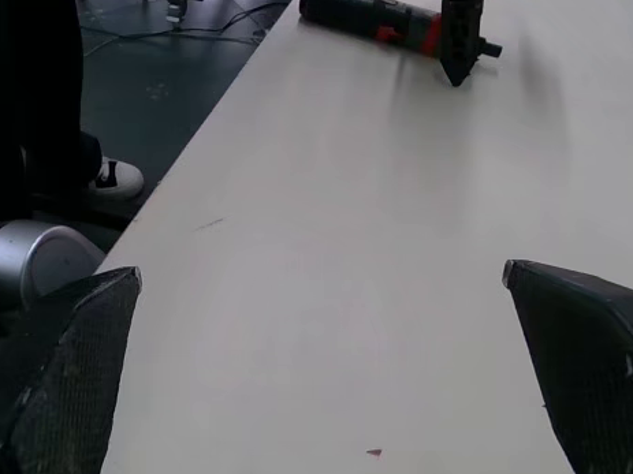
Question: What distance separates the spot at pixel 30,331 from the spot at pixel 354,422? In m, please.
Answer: 0.194 m

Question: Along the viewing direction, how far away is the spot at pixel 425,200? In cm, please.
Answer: 34.6 cm

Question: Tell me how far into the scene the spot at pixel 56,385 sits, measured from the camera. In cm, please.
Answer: 6.4 cm

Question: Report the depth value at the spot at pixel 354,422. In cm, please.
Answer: 24.1 cm

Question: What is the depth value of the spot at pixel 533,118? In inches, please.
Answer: 16.7 in

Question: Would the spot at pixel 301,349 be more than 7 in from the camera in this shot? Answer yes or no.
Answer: yes

